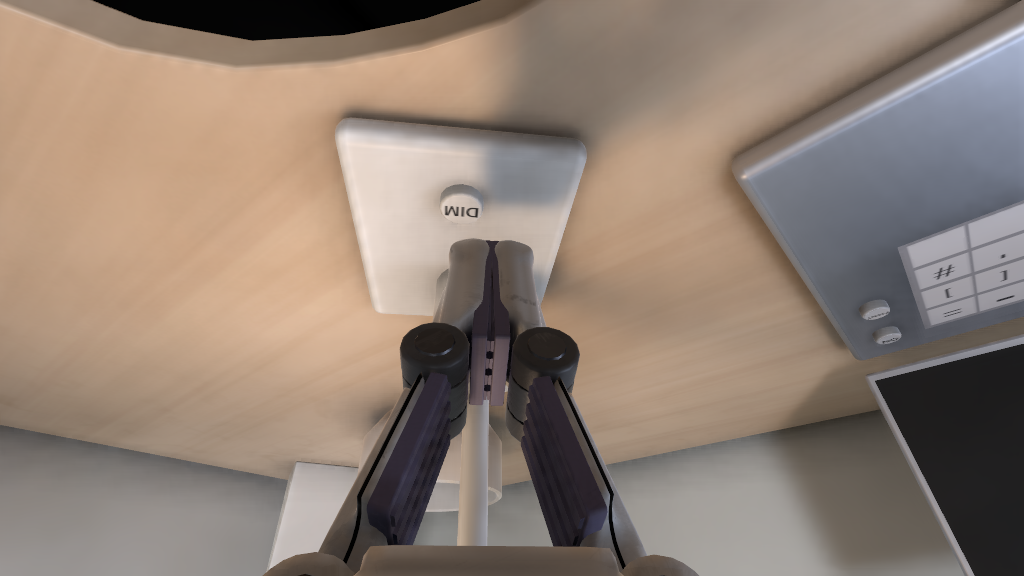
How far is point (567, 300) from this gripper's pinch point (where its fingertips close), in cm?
11.7

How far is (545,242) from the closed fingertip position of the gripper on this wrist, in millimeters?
62

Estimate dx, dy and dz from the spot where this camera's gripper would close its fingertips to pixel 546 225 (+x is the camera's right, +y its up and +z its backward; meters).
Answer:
(0.020, 0.028, -0.046)

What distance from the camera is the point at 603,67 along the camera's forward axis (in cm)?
14.3

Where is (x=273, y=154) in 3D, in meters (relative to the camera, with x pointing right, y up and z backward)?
(-0.086, 0.048, -0.167)

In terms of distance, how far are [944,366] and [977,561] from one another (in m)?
0.100

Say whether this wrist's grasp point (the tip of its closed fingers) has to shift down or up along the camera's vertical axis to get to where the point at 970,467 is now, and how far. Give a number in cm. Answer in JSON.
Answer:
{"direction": "down", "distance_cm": 9.3}

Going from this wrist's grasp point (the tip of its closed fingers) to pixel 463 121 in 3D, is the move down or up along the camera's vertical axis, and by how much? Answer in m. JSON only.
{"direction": "up", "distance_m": 0.060}

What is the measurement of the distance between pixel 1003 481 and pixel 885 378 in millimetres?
67

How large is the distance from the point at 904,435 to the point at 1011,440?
4.3 cm

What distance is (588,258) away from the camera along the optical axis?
21.9 cm

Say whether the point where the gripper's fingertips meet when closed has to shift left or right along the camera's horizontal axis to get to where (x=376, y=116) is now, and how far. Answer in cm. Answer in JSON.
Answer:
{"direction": "left", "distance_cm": 3.9}

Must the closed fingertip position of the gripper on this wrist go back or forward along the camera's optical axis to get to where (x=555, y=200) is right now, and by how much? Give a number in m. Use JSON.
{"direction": "forward", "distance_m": 0.035}

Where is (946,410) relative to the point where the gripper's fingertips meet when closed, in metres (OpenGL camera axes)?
(0.250, -0.065, -0.124)

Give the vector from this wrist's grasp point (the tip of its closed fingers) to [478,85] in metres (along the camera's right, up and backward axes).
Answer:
(-0.004, 0.067, -0.011)

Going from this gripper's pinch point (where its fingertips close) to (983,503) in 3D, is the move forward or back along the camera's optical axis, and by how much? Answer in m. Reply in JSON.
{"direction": "forward", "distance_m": 0.107}

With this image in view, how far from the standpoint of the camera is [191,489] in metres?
0.482

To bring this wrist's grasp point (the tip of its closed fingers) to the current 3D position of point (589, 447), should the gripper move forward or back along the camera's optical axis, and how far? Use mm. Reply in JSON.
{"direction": "back", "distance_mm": 53}

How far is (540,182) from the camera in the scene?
164 mm

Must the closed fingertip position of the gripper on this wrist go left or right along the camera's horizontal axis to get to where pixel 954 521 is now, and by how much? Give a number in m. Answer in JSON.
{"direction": "right", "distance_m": 0.243}
